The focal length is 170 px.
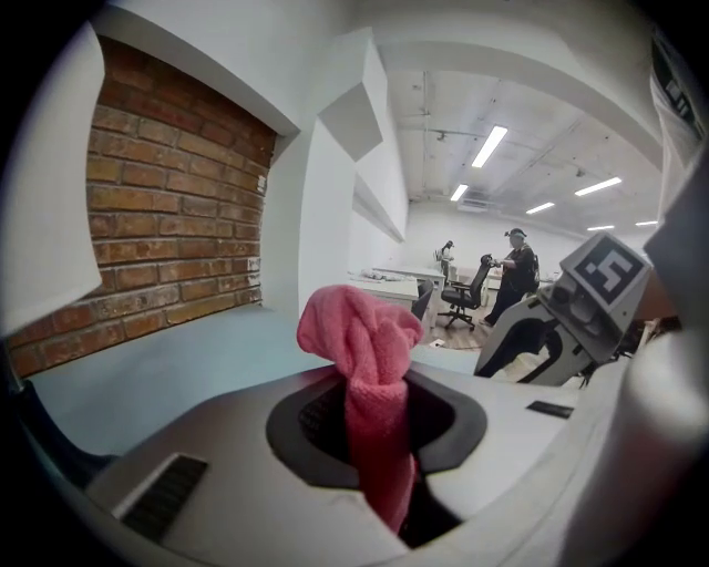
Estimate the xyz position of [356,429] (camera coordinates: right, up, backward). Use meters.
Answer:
(-0.004, -0.084, -0.074)

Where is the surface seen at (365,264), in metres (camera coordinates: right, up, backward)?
(0.025, 0.172, -1.896)

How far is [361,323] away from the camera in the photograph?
0.091m

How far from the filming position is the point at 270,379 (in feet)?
0.795

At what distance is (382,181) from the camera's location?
1535 mm

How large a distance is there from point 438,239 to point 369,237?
111.56 inches

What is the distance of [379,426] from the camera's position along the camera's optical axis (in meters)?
0.072

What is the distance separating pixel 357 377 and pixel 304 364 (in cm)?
28.0

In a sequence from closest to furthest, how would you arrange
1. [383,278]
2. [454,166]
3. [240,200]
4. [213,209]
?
[213,209]
[240,200]
[383,278]
[454,166]

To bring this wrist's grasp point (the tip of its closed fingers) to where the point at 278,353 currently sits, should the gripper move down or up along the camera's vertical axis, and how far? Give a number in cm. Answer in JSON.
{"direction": "down", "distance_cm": 10.8}

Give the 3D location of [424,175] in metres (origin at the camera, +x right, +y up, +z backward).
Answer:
(1.476, 2.477, -3.479)

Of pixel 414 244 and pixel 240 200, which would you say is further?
pixel 414 244

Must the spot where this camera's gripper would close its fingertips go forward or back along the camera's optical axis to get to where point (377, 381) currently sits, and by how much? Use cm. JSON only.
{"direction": "back", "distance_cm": 3.4}

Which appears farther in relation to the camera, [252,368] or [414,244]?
[414,244]

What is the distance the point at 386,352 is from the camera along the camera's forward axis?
0.080 m

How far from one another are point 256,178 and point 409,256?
4.044m

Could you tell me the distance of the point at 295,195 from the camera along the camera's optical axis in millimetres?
511

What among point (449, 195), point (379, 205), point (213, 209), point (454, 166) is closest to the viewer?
point (213, 209)

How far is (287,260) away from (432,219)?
4288 millimetres

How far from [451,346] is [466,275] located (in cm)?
295.1

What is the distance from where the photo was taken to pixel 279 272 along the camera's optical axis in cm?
56.7

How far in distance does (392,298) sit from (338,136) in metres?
0.823

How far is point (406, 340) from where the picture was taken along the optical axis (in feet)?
0.277

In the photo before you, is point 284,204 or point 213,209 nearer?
point 213,209

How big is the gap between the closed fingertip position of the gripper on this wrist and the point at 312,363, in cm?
25.6

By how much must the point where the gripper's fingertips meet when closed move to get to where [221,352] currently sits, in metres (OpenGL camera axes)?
(-0.304, -0.101, -0.159)

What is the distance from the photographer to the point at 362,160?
97.6 centimetres
